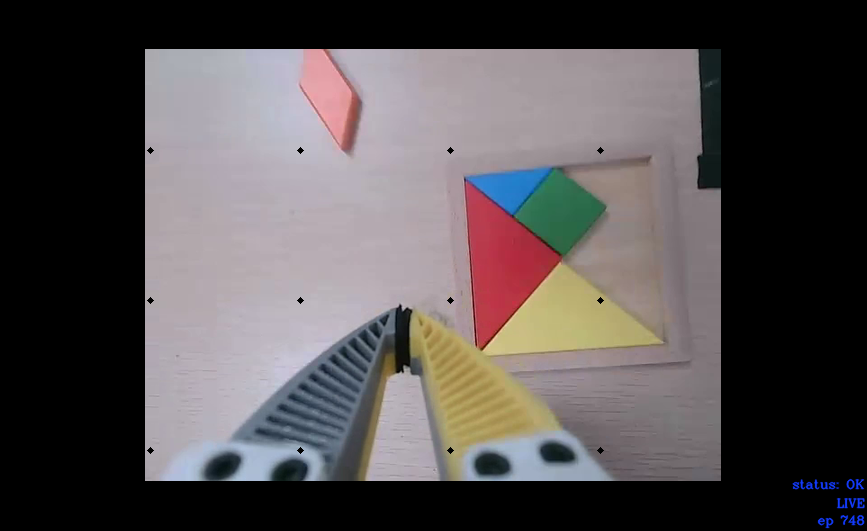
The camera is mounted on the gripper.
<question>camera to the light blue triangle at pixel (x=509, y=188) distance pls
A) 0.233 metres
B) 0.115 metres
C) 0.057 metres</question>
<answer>A</answer>
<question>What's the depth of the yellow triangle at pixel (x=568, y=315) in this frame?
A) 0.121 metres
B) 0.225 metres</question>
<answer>B</answer>
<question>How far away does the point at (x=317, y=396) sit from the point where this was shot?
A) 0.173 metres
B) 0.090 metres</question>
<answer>B</answer>
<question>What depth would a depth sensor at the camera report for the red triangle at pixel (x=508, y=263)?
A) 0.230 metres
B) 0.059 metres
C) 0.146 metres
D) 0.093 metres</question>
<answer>A</answer>
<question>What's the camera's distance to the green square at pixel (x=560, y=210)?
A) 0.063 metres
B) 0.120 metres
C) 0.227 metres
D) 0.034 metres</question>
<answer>C</answer>
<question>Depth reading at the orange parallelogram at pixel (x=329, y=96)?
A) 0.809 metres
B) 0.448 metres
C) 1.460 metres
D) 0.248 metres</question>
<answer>D</answer>
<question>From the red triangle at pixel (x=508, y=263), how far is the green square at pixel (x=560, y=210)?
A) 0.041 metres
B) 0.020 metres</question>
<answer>A</answer>
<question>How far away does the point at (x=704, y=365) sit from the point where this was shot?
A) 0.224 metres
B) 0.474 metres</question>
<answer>A</answer>
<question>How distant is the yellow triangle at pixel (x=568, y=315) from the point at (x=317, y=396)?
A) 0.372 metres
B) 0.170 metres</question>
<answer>B</answer>
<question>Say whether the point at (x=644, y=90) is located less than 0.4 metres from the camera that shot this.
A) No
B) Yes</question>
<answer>B</answer>
